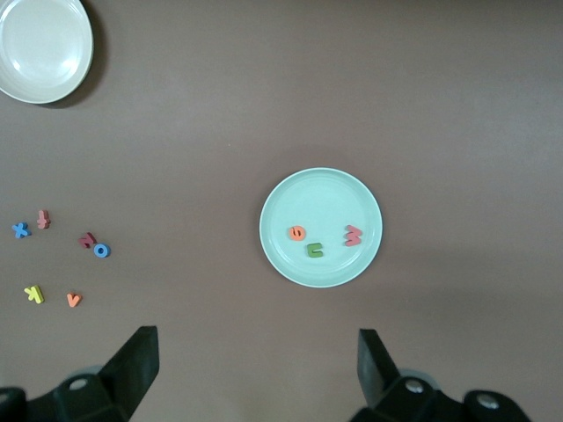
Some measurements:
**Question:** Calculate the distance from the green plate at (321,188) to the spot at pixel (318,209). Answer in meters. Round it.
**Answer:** About 0.04 meters, straight-line.

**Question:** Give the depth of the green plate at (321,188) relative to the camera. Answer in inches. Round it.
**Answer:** It's 22 inches away.

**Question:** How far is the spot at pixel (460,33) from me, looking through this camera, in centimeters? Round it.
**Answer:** I'd estimate 52 centimeters.

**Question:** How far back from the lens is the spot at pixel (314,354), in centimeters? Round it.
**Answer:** Its depth is about 61 centimeters.

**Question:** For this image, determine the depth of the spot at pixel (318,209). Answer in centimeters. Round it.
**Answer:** Depth: 57 centimeters.

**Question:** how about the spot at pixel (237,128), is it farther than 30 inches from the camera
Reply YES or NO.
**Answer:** NO

